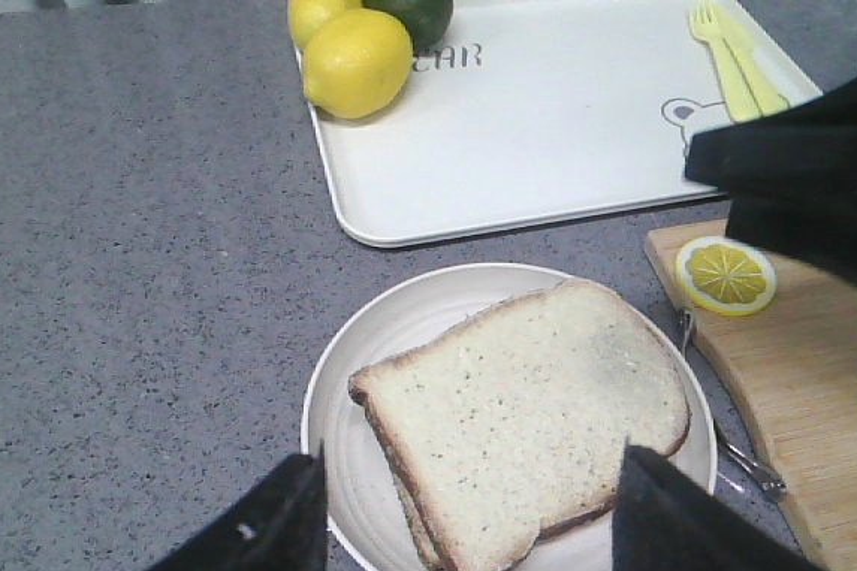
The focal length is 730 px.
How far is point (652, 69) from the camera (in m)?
0.576
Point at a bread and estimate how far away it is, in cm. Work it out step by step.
Position in the image: (501, 419)
Edges: (480, 312), (581, 522)
Apparent span = sqrt((581 - 480)^2 + (522 - 312)^2) = 233 px
True span ≈ 11.4 cm
Distance = focal length * true span / apparent span = 730 * 11.4 / 233 = 35.7 cm
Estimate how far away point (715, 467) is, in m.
0.345
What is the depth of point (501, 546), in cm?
31.0
